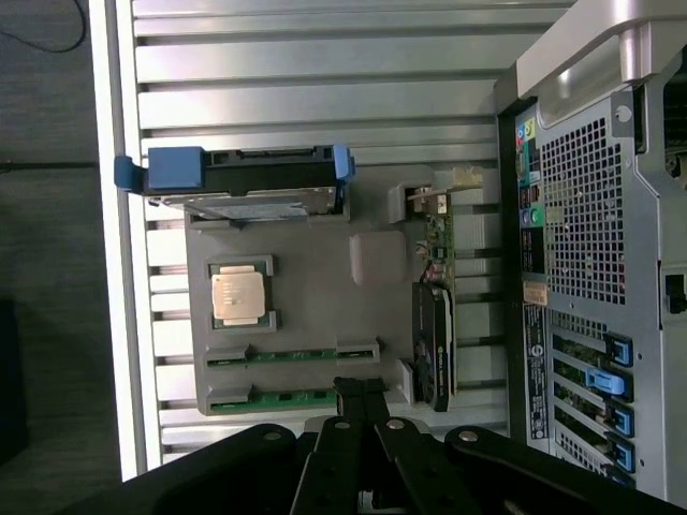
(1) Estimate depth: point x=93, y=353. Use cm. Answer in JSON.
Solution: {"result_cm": 120.7}
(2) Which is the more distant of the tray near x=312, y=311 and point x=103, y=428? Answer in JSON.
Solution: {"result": "point x=103, y=428"}
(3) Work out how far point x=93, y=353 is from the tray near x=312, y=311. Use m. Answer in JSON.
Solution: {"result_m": 1.110}
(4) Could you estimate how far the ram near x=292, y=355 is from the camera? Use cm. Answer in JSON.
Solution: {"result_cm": 36.0}
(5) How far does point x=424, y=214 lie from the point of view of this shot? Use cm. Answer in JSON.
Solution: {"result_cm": 34.3}
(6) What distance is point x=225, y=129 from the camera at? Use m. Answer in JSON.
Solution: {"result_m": 0.369}
